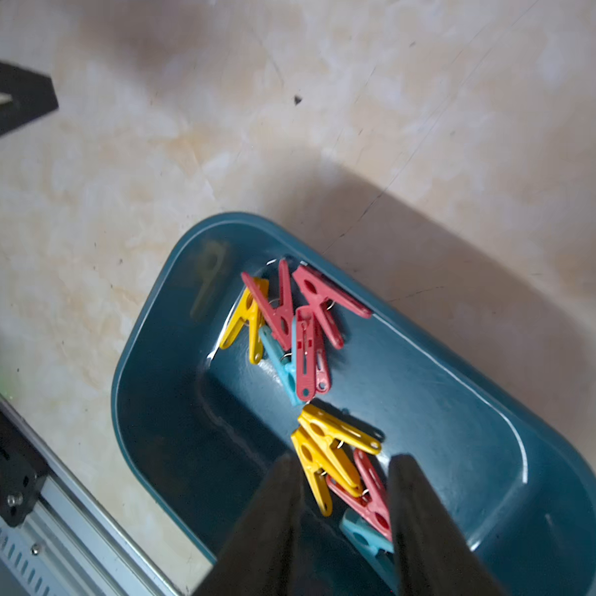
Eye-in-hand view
Query: Estimate how far from the lens the light blue clothespin at <282, 363> is.
Result: The light blue clothespin at <282, 363> lies at roughly 226 mm from the camera.
Query: Estimate how far from the lens the yellow clothespin at <245, 313> is.
Result: The yellow clothespin at <245, 313> lies at roughly 232 mm from the camera.
Query: Estimate how far from the lens the red clothespin at <318, 290> is.
Result: The red clothespin at <318, 290> lies at roughly 215 mm from the camera.
Query: Please report the left/right offset of the red clothespin at <318, 290> from the gripper.
Result: For the fingers to line up with the red clothespin at <318, 290>, the hand should shift 14 mm left.
Query: Follow the gripper's pointing line: does it get within 40 mm of the yellow clothespin at <245, 313>?
Result: no
Query: Relative to my gripper, is the light blue clothespin at <282, 363> on the left or the right?
Result: From the hand's current position, the light blue clothespin at <282, 363> is to the left.
